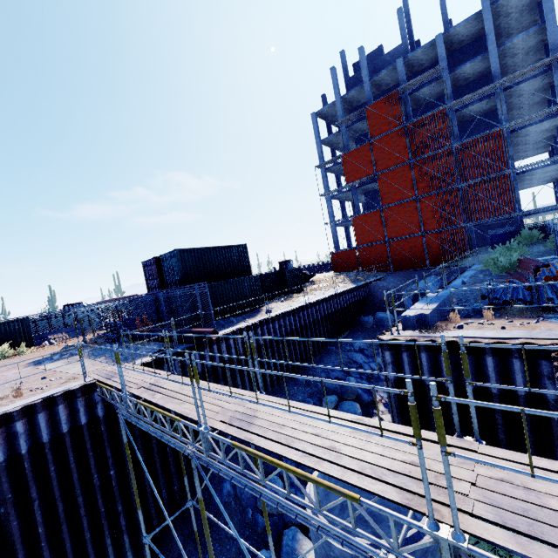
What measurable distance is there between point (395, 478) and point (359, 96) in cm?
4419

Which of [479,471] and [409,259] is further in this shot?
[409,259]

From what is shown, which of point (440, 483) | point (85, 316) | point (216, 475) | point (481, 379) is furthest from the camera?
point (85, 316)

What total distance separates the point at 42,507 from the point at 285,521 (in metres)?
8.13

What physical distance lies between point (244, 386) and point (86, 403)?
7.05 meters

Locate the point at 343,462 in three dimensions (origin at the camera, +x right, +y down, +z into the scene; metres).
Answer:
(0.83, 2.38, 3.62)

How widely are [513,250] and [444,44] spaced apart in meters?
24.4

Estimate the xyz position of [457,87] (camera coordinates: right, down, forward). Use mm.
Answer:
(20380, -21875, 31891)

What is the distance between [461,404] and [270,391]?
33.8 feet

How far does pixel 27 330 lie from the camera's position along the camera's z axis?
2211cm

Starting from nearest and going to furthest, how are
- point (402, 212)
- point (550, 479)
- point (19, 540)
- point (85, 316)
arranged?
point (550, 479) < point (19, 540) < point (85, 316) < point (402, 212)

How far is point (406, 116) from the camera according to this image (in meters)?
32.0

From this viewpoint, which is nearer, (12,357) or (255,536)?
(255,536)

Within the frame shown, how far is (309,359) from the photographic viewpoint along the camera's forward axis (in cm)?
1869

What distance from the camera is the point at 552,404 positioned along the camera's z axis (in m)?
6.17

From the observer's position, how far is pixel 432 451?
3531 millimetres

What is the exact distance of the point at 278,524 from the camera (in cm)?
1074

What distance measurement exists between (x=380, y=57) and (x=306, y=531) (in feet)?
158

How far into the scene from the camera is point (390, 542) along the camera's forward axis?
2.97 m

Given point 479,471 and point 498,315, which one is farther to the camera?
point 498,315

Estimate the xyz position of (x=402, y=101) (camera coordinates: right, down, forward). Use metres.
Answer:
(14.48, -20.83, 32.75)

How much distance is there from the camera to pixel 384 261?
1341 inches

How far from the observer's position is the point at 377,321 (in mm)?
23453
